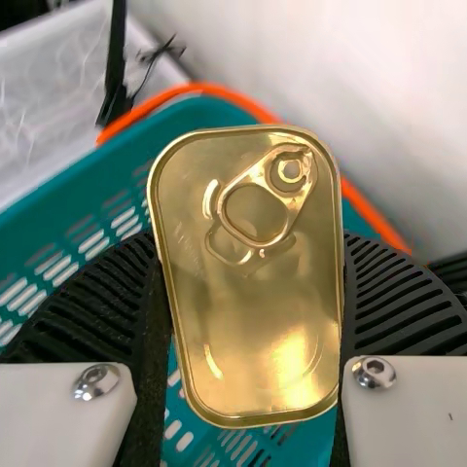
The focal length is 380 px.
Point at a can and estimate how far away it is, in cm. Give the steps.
Location: (244, 198)
Edges: (237, 128), (267, 424)
Apparent size = √((267 - 237)² + (424 - 128)²) = 298 px
Real size ≈ 9.1 cm
Depth = focal length · real size / apparent size = 380 · 9.1 / 298 = 11.6 cm
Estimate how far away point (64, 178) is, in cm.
24.9
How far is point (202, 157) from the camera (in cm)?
10.7
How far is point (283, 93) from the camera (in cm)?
53.8
